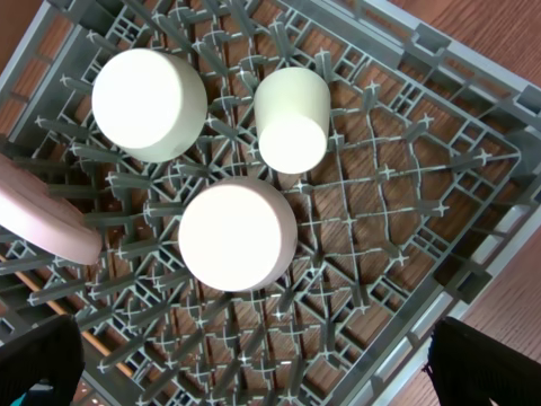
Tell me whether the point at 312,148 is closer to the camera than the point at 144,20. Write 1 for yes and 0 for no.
1
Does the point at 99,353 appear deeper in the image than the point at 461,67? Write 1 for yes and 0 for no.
1
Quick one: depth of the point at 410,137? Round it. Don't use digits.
Thirty-six centimetres.
